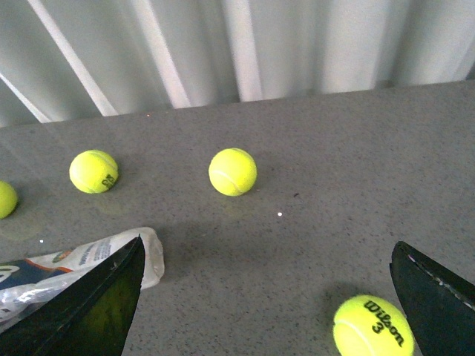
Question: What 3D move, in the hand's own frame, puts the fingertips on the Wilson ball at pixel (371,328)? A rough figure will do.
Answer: Right: 11 cm; down: 17 cm; forward: 8 cm.

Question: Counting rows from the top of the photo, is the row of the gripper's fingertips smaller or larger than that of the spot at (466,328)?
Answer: Smaller.

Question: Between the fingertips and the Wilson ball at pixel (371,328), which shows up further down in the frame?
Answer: The Wilson ball at pixel (371,328).

